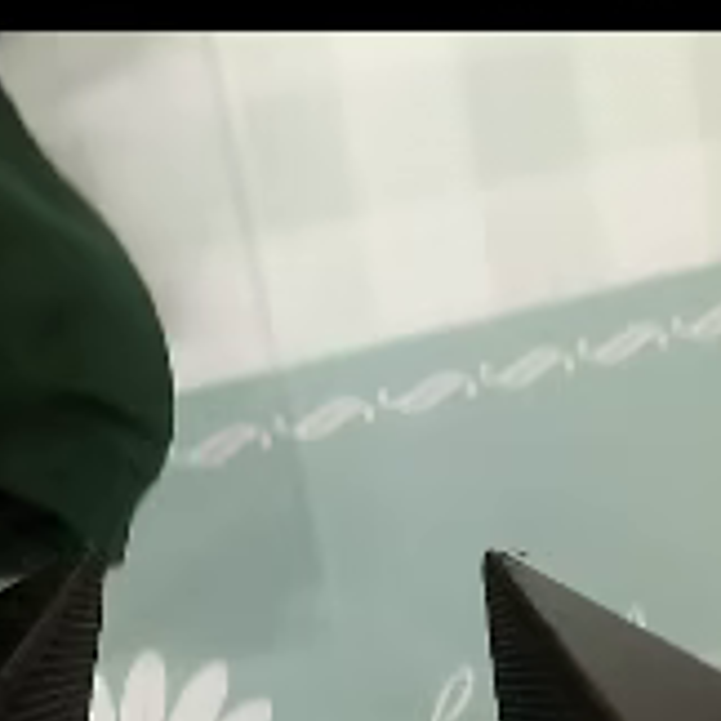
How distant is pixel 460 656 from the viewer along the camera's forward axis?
344mm

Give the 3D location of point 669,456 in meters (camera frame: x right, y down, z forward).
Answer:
(0.102, 0.032, 0.358)

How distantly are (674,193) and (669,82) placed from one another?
0.04 metres

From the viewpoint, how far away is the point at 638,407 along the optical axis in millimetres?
355

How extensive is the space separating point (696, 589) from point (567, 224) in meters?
0.13

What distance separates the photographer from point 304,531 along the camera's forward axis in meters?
0.33

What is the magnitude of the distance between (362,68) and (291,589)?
161 millimetres

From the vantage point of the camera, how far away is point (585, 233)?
13.82 inches

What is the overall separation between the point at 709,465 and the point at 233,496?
0.16m

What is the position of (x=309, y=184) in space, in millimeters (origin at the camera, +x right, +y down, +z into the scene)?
(-16, -53, 329)

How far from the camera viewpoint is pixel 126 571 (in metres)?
0.32

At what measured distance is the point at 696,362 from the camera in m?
0.36

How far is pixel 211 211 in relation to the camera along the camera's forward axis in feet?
1.06

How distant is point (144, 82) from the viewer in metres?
0.32

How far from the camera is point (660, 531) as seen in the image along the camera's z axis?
35.9 cm

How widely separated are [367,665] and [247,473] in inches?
2.88

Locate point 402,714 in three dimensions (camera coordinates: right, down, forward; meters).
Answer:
(0.014, 0.114, 0.340)

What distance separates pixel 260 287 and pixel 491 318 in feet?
0.24
